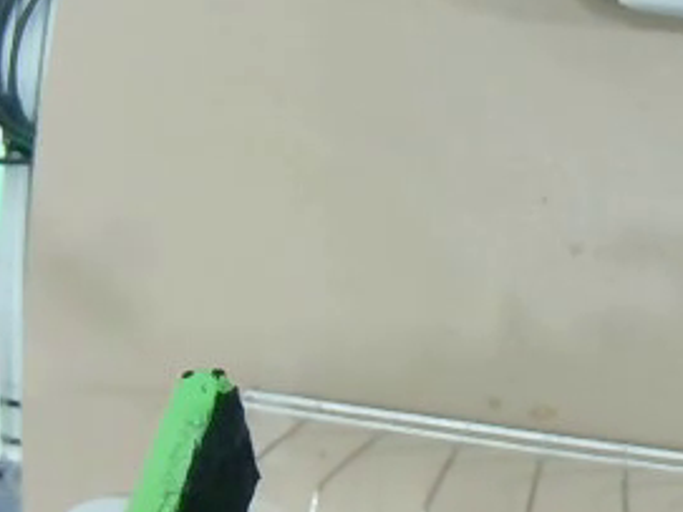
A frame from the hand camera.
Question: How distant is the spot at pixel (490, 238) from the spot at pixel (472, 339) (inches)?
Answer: 1.9in

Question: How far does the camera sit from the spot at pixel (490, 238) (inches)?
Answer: 16.6in

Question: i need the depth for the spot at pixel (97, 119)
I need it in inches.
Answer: 19.4in

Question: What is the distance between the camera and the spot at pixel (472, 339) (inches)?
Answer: 16.8in

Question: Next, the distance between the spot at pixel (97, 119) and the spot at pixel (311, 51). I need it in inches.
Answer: 5.1in

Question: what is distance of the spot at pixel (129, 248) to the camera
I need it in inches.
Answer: 19.1in

